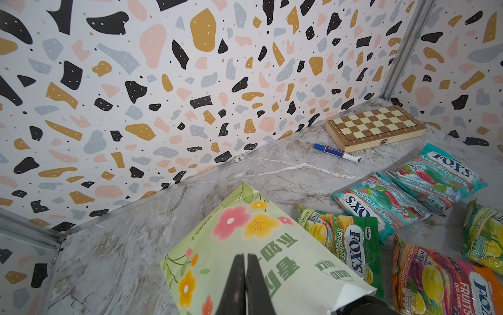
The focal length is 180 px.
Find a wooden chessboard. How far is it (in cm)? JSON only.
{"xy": [372, 128], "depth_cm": 53.2}
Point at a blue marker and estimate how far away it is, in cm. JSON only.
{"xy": [327, 149], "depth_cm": 52.7}
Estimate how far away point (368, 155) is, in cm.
51.1
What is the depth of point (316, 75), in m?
0.528
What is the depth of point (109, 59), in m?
0.321
